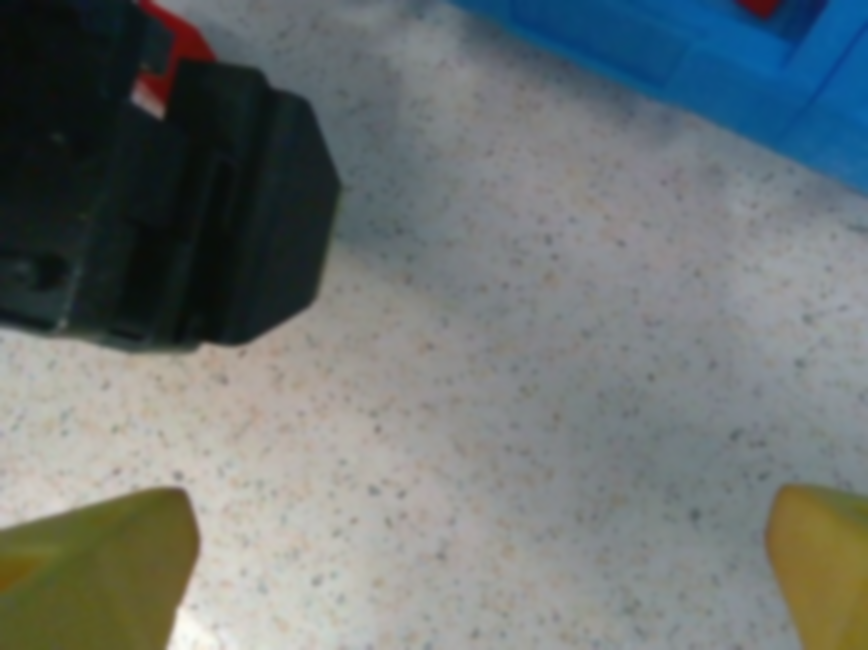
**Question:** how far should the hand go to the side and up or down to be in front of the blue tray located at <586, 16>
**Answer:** 3.5 centimetres right; 7.3 centimetres up

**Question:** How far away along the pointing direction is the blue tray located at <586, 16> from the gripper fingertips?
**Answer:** 13.8 centimetres

